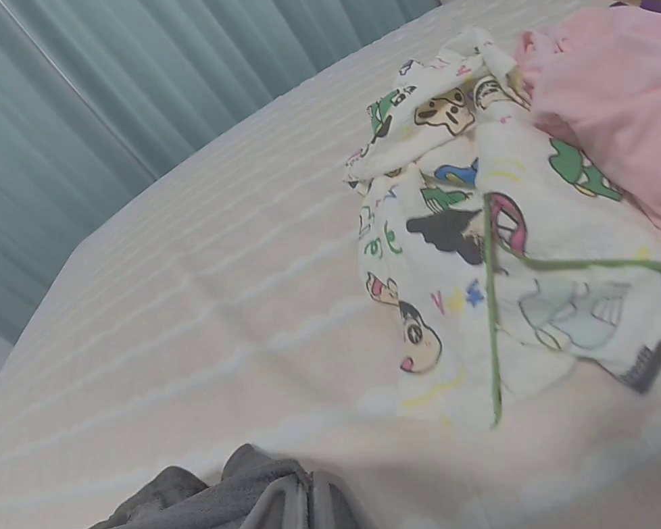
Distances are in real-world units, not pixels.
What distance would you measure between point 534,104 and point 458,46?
0.10 m

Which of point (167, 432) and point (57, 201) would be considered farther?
point (57, 201)

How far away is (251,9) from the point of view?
1101 mm

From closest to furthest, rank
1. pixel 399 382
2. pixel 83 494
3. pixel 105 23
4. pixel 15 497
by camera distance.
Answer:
pixel 399 382
pixel 83 494
pixel 15 497
pixel 105 23

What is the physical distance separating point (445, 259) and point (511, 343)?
0.164 feet

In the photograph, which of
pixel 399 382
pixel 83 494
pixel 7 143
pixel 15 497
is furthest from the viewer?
pixel 7 143

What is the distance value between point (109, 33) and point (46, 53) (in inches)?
10.27

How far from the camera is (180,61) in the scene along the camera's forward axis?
115.3 cm

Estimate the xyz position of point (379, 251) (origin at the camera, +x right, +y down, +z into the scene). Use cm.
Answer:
(3.2, -0.9, 23.1)

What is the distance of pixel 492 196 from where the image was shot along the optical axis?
0.547 ft

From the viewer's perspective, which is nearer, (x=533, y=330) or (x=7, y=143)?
(x=533, y=330)

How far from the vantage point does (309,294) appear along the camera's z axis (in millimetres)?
276

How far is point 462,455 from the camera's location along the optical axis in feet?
0.47

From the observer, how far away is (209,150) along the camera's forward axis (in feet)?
3.06

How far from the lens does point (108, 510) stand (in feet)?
0.67

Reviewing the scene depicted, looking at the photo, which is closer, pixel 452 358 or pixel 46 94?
pixel 452 358

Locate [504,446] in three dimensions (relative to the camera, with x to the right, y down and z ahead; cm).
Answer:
(8.0, 8.0, 13.7)

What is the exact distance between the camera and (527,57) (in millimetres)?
179

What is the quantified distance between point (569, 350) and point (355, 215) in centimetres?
21.7

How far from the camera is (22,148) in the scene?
1.19 metres

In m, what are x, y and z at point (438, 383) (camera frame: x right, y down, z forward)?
(0.055, 0.058, 0.165)

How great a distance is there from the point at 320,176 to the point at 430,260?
0.898 ft

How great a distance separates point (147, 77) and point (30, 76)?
51.7cm
